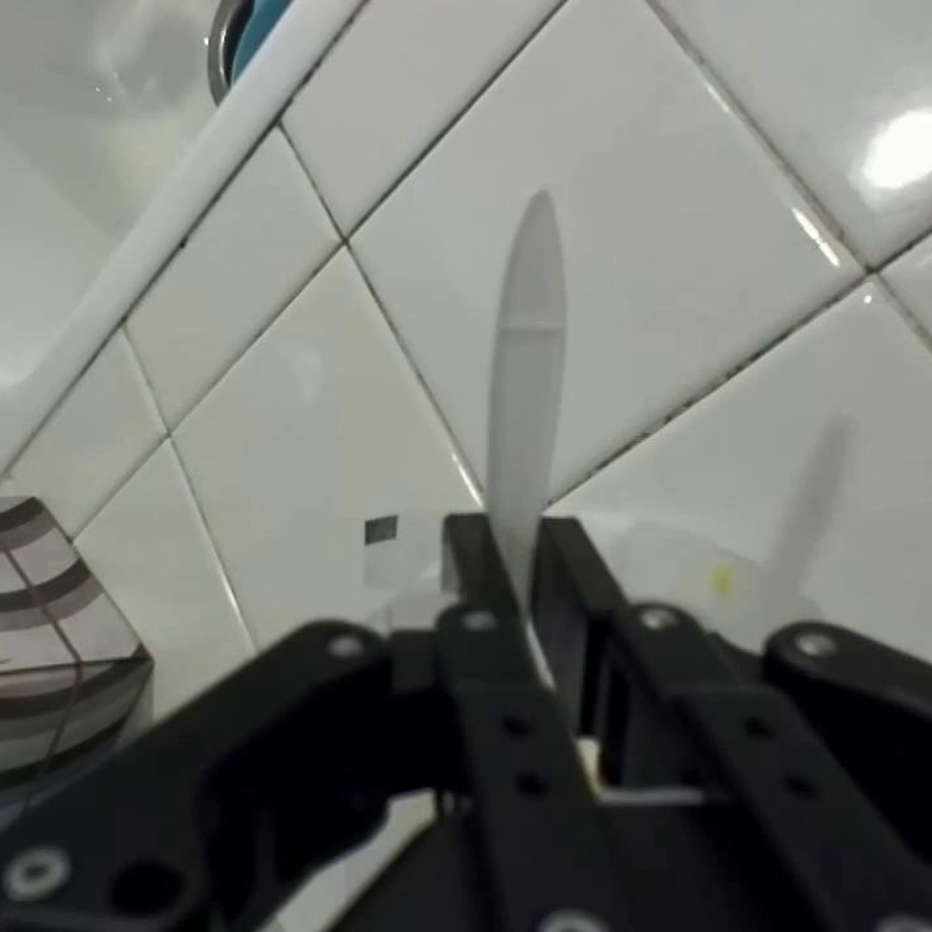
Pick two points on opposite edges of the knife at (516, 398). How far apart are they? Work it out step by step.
Physical span ≈ 1.3 cm
Endpoints: (488, 395), (560, 403)
Span in pixels = √((560 − 488)² + (403 − 395)²) = 72 px
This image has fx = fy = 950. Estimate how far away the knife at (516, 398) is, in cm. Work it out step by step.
Distance = focal length × physical span ÷ span in pixels = 950 × 1.3 ÷ 72 = 17.2 cm
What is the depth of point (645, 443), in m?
0.247
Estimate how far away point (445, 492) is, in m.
0.289
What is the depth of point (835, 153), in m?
0.216
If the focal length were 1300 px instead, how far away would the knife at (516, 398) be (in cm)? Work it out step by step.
Distance = focal length × physical span ÷ span in pixels = 1300 × 1.3 ÷ 72 = 23.5 cm
